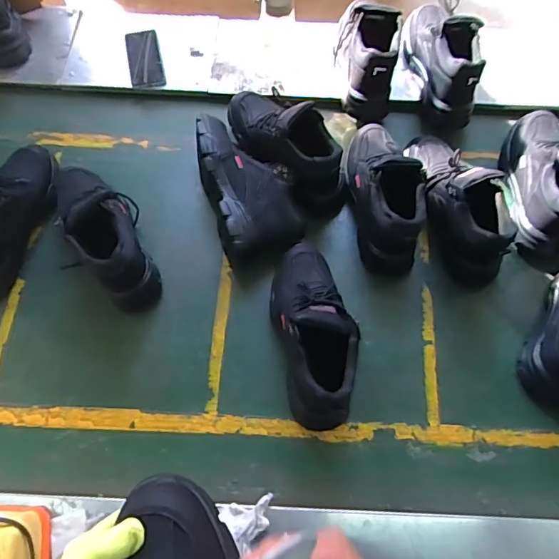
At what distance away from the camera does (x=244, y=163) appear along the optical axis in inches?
33.94

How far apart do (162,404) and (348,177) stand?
1.787 feet

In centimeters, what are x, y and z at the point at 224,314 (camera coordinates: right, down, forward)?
(-9.7, 6.1, 83.9)

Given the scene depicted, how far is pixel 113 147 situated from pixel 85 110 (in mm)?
137

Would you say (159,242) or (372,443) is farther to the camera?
(159,242)

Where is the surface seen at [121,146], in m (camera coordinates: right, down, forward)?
(-0.330, -0.278, 0.989)

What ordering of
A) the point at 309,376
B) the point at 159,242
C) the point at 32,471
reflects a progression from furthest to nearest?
the point at 159,242 > the point at 32,471 > the point at 309,376

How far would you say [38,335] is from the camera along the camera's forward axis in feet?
2.676

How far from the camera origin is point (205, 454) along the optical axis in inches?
29.72

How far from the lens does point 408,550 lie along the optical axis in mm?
686

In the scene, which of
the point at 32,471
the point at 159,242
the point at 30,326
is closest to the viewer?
the point at 32,471

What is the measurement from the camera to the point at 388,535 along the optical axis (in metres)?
0.689

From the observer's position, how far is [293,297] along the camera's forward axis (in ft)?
2.549

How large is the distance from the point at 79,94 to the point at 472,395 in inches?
39.38

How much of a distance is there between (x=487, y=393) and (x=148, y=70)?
3.094ft

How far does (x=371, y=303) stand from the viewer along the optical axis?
883mm

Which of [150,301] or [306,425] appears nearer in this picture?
[306,425]

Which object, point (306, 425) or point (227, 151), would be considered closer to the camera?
point (306, 425)

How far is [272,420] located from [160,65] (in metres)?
0.804

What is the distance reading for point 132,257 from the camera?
765 millimetres

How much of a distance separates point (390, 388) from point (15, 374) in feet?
2.074

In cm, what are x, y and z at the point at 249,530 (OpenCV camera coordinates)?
(-4.3, 35.4, 66.5)

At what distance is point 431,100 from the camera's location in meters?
0.994
